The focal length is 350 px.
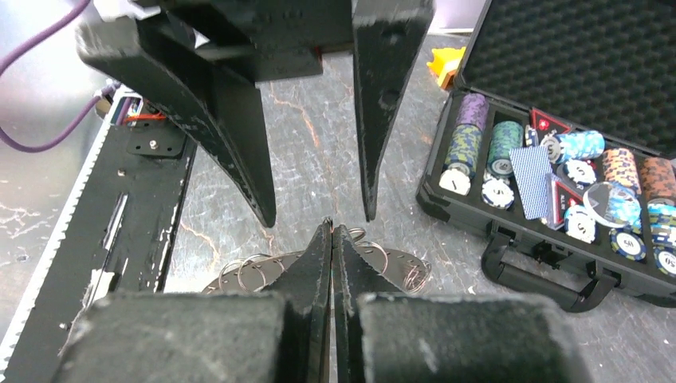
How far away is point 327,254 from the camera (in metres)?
0.108

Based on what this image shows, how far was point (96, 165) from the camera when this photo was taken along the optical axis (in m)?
0.436

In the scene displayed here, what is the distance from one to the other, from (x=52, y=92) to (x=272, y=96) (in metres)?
0.314

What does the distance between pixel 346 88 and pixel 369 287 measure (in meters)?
0.518

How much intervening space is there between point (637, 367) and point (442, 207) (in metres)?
0.275

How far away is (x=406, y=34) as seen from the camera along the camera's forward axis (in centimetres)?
9.6

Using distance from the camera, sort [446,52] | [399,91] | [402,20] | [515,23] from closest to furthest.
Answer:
1. [402,20]
2. [399,91]
3. [515,23]
4. [446,52]

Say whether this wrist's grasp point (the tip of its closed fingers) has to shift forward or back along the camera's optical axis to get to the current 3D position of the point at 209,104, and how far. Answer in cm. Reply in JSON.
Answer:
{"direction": "back", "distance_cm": 1.9}

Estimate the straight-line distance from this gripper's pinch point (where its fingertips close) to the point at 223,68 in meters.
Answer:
0.085

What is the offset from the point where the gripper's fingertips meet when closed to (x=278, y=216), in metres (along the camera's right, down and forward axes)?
(-0.070, 0.013, 0.281)

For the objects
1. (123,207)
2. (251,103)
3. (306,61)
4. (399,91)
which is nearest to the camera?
(399,91)

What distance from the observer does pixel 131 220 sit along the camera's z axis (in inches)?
15.89

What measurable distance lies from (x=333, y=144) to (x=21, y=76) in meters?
0.470

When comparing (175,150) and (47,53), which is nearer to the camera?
(175,150)

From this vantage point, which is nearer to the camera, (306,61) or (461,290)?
(306,61)

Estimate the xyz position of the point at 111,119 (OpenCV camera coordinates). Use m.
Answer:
(-0.316, -0.103, 0.479)

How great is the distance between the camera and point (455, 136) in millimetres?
448

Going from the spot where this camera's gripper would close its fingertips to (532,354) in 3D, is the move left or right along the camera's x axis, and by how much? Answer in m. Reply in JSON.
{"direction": "right", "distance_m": 0.019}

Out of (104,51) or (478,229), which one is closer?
(104,51)

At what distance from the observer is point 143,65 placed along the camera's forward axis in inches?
4.01

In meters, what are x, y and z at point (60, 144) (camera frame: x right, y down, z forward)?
(-0.364, -0.063, 0.450)

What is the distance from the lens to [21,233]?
382 millimetres

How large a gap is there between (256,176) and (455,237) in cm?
33.8

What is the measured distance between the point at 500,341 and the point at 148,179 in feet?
1.568

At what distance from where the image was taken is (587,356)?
38.1 cm

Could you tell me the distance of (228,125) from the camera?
0.474 ft

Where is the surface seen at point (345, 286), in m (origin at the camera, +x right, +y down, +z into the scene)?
(0.002, 0.022, 0.083)
